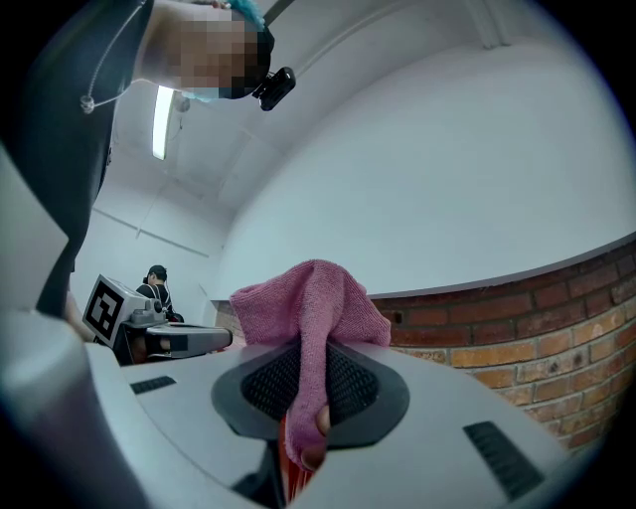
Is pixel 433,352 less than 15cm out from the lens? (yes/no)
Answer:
No
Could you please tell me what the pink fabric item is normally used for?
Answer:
Wiping or drying things
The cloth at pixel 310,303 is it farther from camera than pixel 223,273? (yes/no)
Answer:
No
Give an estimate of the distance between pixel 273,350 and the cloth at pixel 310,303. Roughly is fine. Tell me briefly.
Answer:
Just about 4cm.
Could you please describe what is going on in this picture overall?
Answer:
A gripper is holding a pink, towel-like cloth in front of the camera, in a room with a white wall above exposed brick. A person wearing a head-mounted device leans in at the upper left, and another person in a dark cap is in the background.
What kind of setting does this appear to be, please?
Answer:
An indoor room
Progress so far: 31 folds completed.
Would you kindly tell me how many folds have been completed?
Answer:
So far, 31 folds have been completed.
